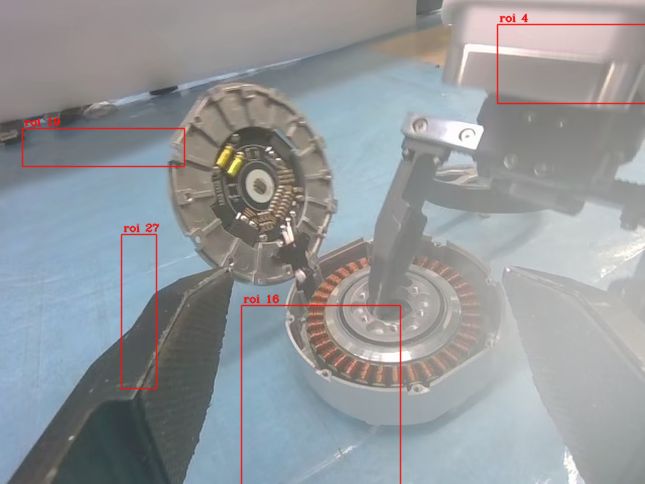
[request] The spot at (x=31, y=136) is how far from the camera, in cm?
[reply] 57.7 cm
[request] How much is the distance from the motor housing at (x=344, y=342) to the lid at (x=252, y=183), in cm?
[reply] 8.1 cm
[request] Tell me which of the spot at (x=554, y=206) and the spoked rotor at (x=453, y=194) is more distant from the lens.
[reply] the spoked rotor at (x=453, y=194)
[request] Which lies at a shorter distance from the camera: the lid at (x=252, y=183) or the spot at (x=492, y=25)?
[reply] the spot at (x=492, y=25)
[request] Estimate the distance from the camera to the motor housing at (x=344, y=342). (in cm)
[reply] 16.3 cm
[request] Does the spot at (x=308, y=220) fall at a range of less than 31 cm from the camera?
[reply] yes
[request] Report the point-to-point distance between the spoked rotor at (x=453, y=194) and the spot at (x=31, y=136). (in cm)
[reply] 62.9 cm
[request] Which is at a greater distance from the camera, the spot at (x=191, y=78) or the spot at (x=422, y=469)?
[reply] the spot at (x=191, y=78)
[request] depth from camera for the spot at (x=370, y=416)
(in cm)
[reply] 15.4 cm
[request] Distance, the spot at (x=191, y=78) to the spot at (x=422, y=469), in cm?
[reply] 69.7 cm
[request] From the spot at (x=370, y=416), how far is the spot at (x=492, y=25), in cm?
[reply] 13.6 cm
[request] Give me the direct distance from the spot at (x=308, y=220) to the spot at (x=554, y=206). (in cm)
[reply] 10.8 cm
